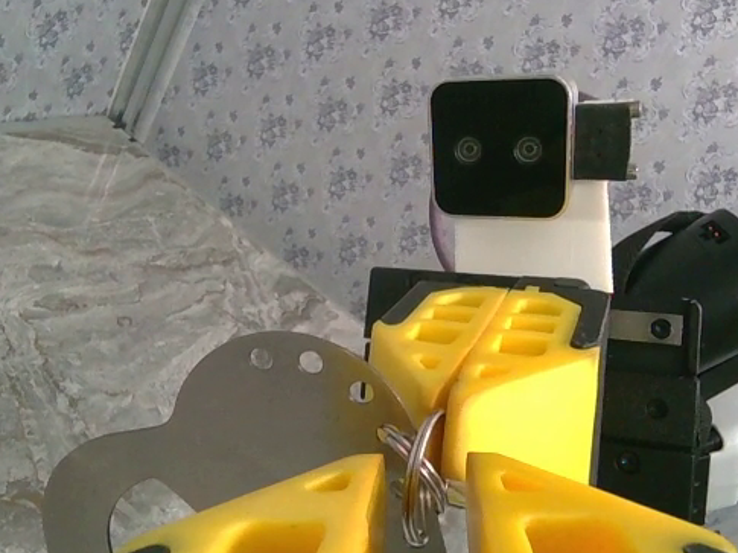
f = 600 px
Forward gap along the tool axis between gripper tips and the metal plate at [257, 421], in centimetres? 0.7 cm
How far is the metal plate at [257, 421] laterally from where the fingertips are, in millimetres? left by 27 mm
